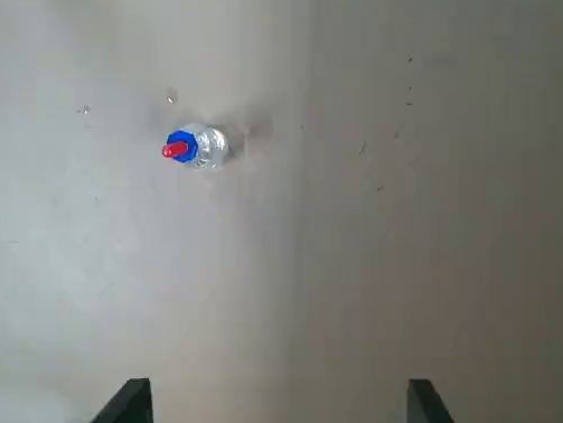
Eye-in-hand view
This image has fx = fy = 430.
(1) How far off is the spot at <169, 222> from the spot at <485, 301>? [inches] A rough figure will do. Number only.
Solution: 18
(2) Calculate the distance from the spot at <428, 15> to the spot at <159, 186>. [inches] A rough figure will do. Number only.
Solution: 17
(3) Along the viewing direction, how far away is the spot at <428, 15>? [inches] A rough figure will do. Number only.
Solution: 21
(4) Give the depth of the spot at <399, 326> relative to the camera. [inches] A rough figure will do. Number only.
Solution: 24
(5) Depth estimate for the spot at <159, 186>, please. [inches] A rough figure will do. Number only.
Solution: 24
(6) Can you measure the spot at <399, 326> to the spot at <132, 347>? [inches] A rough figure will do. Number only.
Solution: 16
